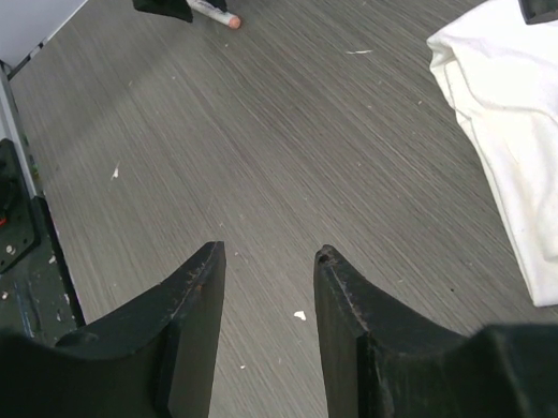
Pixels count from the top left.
**Question:** Can you see whether point [280, 24] or point [162, 359] is farther from the camera?
**Answer:** point [280, 24]

**Question:** camera-to-point [534, 23] minus camera-to-point [348, 344]? No need to be exact. Don't use digits.
**Answer:** twenty-four centimetres

**Question:** Measure how far point [517, 53] and point [269, 282] are from each other. No need to be exact. Don't use digits.
**Answer:** twenty-five centimetres

**Question:** i need the depth for point [269, 282]
No need to be exact. Don't use digits.
**Answer:** thirty-nine centimetres

**Question:** How far is point [485, 160] from where the picture was taken? No need to be exact. Don't use digits.
**Answer:** thirty-three centimetres

